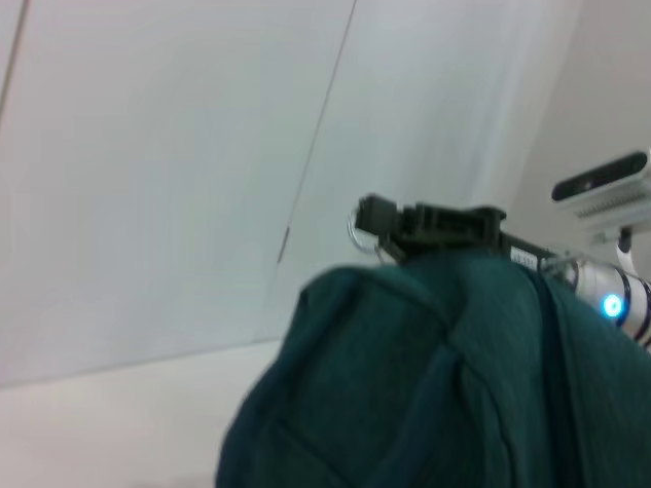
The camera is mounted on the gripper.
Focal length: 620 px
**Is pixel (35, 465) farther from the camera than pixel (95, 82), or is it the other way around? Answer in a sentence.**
Pixel (95, 82) is further away.

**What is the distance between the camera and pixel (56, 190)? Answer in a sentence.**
I'd estimate 16.9 in.

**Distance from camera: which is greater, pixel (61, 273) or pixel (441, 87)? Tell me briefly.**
Farther: pixel (441, 87)

